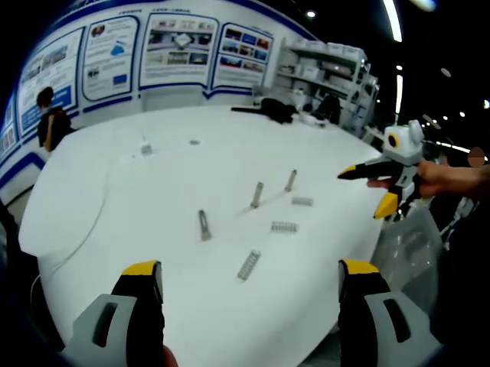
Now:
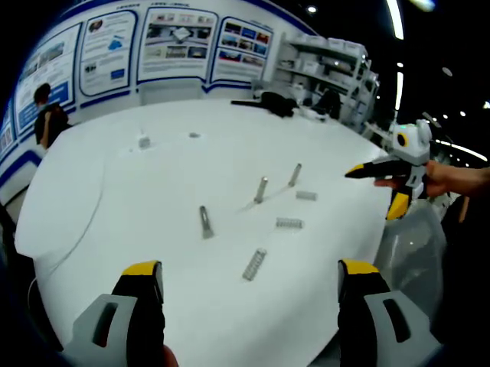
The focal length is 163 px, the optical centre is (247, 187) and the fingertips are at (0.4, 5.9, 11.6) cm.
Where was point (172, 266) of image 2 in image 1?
[171, 267]
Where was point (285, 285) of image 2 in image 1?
[280, 285]
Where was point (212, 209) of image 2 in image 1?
[210, 213]
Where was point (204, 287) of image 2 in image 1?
[201, 286]
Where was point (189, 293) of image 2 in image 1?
[187, 291]
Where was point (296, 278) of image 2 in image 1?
[291, 279]
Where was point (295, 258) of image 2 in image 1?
[289, 259]
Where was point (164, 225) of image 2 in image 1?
[165, 228]
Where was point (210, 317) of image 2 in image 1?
[207, 315]
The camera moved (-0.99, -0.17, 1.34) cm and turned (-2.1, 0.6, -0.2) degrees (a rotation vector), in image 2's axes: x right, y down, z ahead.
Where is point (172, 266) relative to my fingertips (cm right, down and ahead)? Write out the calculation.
In image 1: (171, 267)
Lens distortion: too large to triangulate
Depth by eye ≈ 18.9 cm
Right of the camera ≈ -10.4 cm
Down from the camera ≈ 11.0 cm
From the fingertips = (right, down, depth) - fingertips = (-10.4, 11.0, 18.9) - (0.4, 5.9, 11.6) = (-10.8, 5.1, 7.3) cm
Between the fingers? no
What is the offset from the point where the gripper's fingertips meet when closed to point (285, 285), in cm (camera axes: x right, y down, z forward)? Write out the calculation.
In image 1: (280, 285)
Lens distortion: too large to triangulate
Depth by eye ≈ 20.0 cm
Right of the camera ≈ 5.5 cm
Down from the camera ≈ 14.3 cm
From the fingertips = (right, down, depth) - fingertips = (5.5, 14.3, 20.0) - (0.4, 5.9, 11.6) = (5.1, 8.4, 8.4) cm
Between the fingers? no
